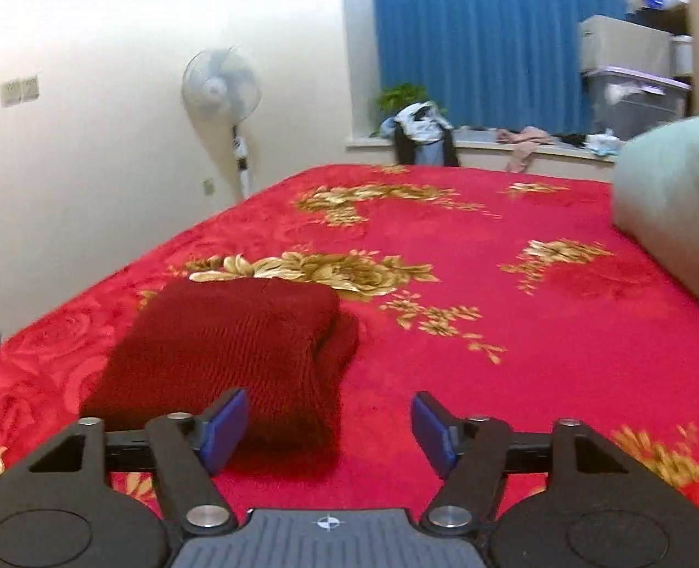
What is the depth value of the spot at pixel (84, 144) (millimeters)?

1403 mm

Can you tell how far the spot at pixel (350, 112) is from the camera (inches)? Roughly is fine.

81 in

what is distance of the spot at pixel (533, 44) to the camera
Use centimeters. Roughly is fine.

205 cm

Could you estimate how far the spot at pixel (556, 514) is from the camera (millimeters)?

52 mm

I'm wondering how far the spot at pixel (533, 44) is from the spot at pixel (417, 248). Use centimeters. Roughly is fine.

213 cm

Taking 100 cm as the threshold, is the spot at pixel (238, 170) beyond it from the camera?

yep

